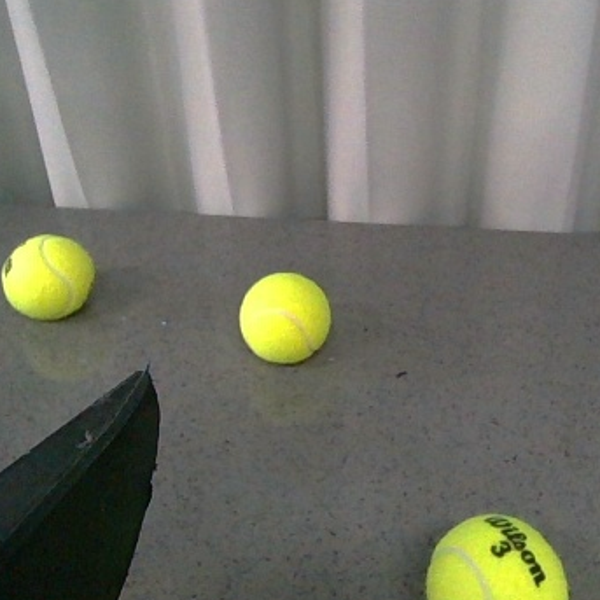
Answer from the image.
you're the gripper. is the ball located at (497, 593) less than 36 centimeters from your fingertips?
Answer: Yes.
